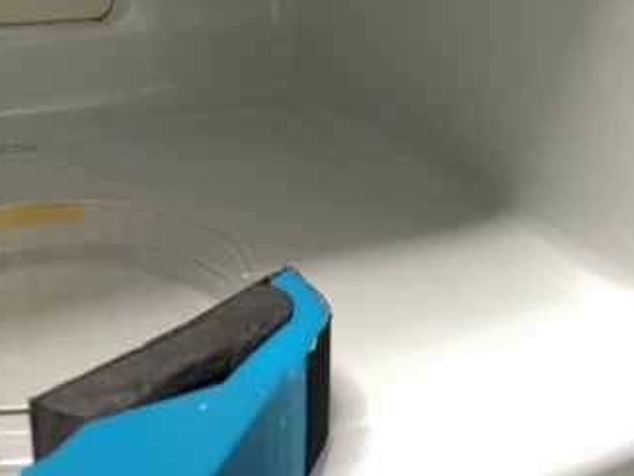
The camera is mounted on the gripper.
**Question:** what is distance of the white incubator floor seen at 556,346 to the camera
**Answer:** Close to 21.5 cm.

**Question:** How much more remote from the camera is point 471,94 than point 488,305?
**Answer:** Around 4.8 cm deeper.

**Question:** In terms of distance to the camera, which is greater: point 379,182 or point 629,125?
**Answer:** Point 379,182, by depth.

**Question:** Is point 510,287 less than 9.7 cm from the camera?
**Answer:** No.

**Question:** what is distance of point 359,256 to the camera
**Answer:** Approximately 25.5 cm.

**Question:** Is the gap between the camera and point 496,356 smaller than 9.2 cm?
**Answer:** No.

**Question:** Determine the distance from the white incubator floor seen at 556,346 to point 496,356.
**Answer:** Looks like 1.6 cm.

